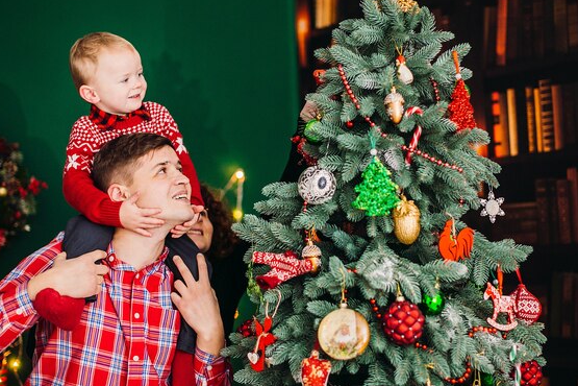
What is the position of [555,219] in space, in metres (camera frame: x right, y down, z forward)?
(1.06, 0.11, 2.63)

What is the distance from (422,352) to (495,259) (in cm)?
29

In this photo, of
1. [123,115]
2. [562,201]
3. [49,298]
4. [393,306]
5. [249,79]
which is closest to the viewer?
[393,306]

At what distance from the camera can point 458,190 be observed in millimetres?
1455

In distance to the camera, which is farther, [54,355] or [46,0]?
[46,0]

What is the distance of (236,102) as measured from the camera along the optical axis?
3128 millimetres

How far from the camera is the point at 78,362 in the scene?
164 cm

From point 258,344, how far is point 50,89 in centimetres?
166

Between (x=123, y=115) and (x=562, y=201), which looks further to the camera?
(x=562, y=201)

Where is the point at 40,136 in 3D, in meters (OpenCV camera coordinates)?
(-0.98, -0.22, 2.62)

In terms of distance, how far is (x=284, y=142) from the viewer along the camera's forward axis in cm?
331

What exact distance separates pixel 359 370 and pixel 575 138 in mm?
1565

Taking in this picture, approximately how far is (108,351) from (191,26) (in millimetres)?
1736

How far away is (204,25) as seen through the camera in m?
3.03

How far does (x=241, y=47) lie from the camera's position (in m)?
3.17

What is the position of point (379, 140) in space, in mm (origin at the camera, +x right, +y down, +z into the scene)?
(196, -114, 1431)

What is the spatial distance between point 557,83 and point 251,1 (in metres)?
1.47

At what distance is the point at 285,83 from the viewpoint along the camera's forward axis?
3.33 metres

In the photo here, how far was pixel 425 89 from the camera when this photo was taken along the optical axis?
59.8 inches

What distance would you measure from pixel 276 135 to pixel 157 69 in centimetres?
72

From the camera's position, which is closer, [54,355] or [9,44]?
[54,355]

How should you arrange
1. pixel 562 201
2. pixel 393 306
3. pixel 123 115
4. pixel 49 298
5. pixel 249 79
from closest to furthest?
pixel 393 306 → pixel 49 298 → pixel 123 115 → pixel 562 201 → pixel 249 79

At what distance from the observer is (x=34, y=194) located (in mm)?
2529
